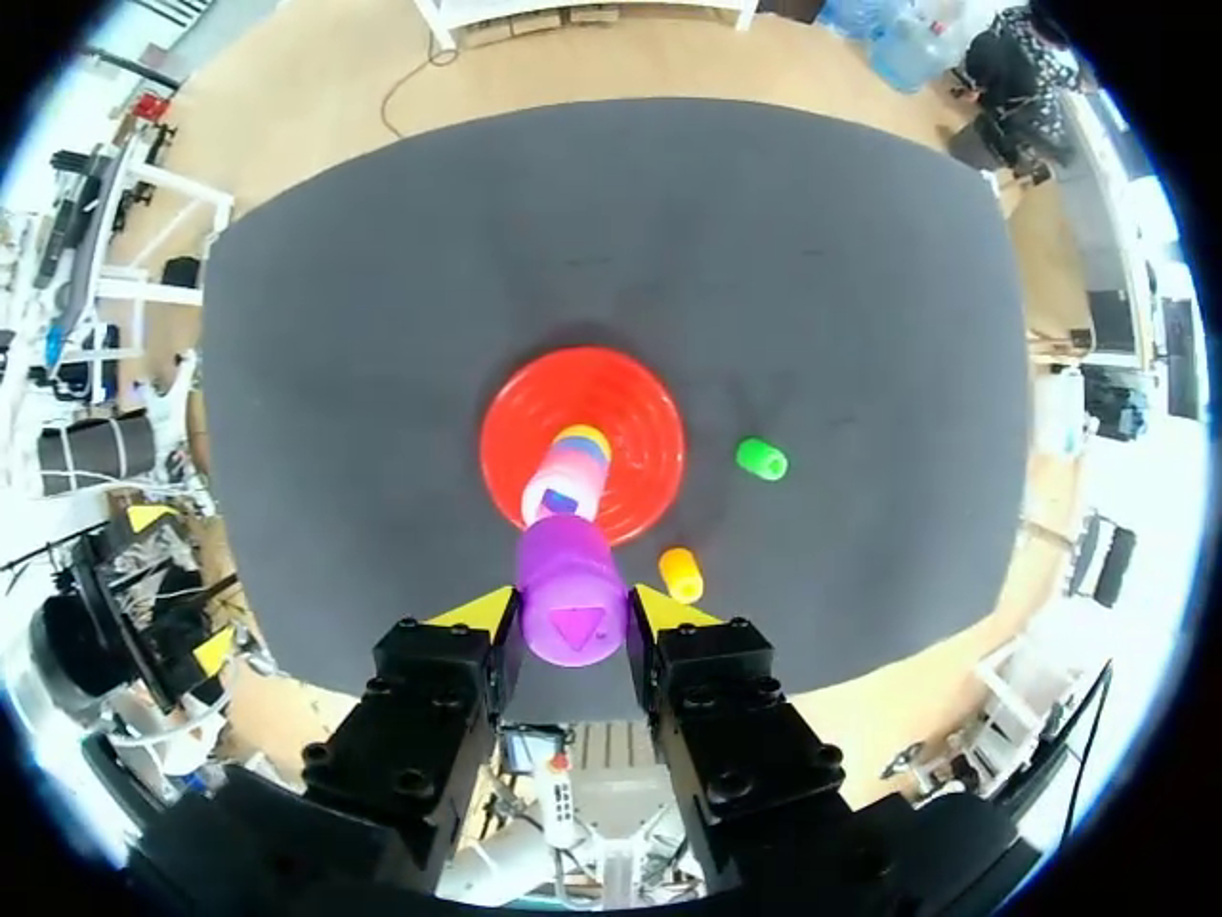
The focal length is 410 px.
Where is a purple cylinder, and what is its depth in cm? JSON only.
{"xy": [575, 593], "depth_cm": 10.3}
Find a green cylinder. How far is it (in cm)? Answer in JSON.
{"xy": [757, 457], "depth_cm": 30.6}
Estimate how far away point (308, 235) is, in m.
0.324
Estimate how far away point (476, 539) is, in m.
0.366
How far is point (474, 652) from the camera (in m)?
0.073
